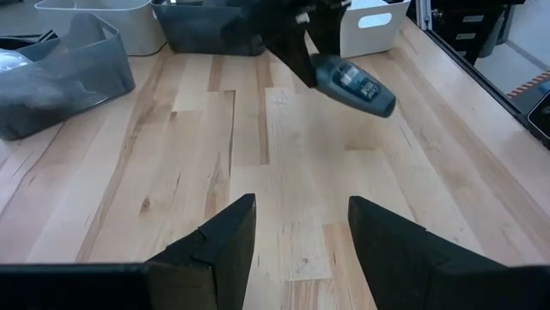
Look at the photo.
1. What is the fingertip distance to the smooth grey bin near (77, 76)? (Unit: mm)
Around 389mm to the smooth grey bin near (77, 76).
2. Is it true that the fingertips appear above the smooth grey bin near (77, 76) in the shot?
No.
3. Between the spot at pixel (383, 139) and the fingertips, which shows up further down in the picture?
In the picture, the fingertips appear further down.
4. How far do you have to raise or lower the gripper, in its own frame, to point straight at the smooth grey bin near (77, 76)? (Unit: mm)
It's 32mm up.
